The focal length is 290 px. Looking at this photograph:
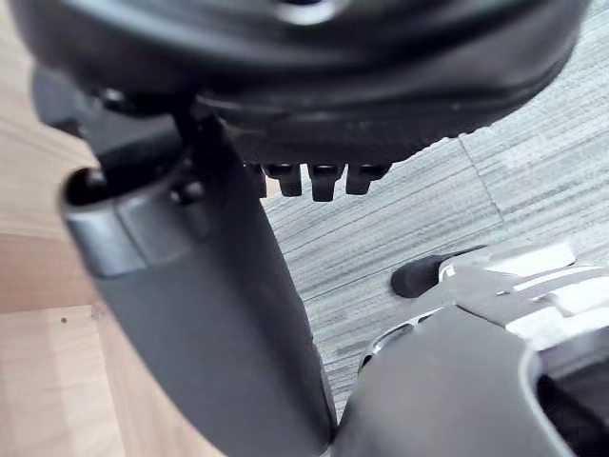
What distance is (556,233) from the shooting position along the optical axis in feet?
1.603

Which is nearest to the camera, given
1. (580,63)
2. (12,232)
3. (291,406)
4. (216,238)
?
(216,238)

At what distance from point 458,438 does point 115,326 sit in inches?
32.21

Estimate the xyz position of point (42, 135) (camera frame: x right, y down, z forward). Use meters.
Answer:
(-0.251, -0.089, 0.265)

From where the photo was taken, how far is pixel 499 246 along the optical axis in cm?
51.4

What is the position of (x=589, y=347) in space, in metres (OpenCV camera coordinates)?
(0.066, 0.028, 0.066)

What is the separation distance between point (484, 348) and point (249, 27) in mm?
129

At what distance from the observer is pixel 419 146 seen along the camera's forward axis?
74 mm

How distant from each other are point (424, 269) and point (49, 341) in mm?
780

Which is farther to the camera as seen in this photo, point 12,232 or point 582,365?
point 12,232

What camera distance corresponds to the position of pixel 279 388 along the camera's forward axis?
66 millimetres

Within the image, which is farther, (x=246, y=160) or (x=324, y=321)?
(x=324, y=321)

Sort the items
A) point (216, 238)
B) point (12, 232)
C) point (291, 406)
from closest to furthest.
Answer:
point (216, 238), point (291, 406), point (12, 232)

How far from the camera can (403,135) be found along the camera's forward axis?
0.210 ft

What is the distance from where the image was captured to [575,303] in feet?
0.270

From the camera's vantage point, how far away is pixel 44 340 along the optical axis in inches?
23.20

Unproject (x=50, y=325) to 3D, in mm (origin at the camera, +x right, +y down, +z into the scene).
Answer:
(-555, 202, 608)

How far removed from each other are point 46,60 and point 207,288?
0.143 ft

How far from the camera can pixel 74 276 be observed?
0.505 meters

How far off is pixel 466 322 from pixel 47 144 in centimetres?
37.9

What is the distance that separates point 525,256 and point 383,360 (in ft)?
0.517

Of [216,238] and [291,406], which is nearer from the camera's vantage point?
[216,238]

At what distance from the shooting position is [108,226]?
4.4cm
